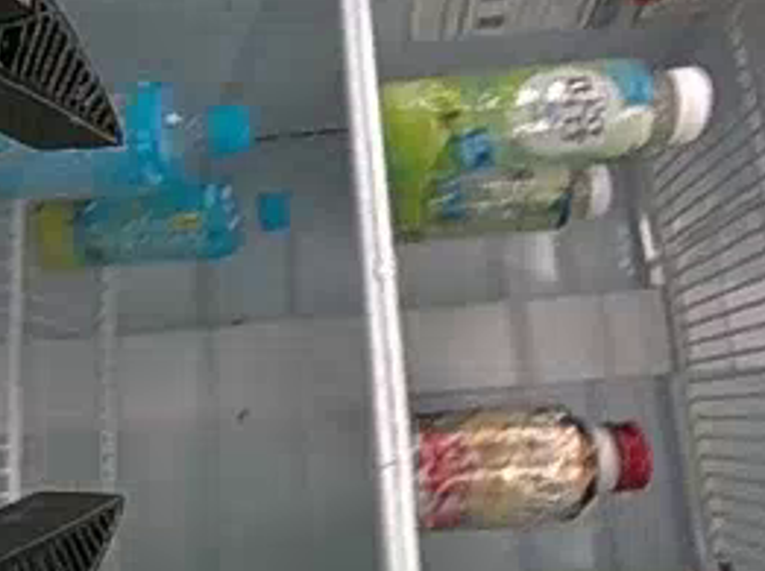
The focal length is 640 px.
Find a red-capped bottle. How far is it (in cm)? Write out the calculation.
Position in the image: (508, 469)
Edge pixels: (531, 407), (536, 524)
Size in pixels = √((536 - 531)² + (524 - 407)²) = 117 px
Actual size ≈ 6.1 cm
Depth = focal length × actual size / size in pixels = 640 × 6.1 / 117 = 33.4 cm
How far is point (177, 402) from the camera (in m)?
0.642
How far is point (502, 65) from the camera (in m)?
0.554
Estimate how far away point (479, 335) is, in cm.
62.3
